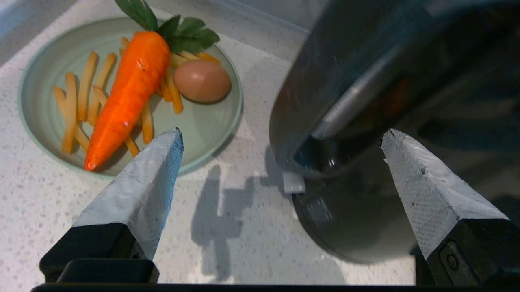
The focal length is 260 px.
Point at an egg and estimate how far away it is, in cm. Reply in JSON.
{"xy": [202, 81], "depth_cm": 26.8}
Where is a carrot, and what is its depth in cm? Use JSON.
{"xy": [129, 89], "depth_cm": 23.9}
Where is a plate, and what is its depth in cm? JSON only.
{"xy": [40, 133], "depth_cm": 22.7}
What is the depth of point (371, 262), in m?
0.243
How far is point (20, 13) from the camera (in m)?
0.271
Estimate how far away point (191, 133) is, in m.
0.278
